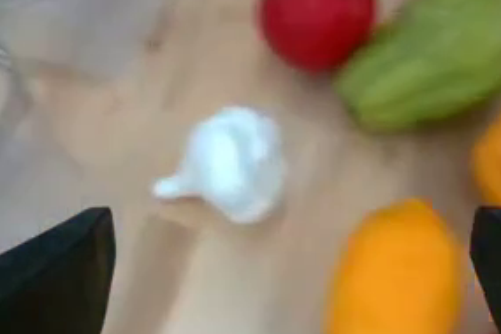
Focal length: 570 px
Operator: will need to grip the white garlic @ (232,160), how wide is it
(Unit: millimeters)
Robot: 51mm
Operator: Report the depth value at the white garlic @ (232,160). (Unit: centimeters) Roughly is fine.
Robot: 27cm
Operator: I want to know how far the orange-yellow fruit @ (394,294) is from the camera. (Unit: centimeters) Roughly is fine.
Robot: 23cm
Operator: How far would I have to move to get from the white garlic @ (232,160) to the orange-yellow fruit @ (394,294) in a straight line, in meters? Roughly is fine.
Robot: 0.09m
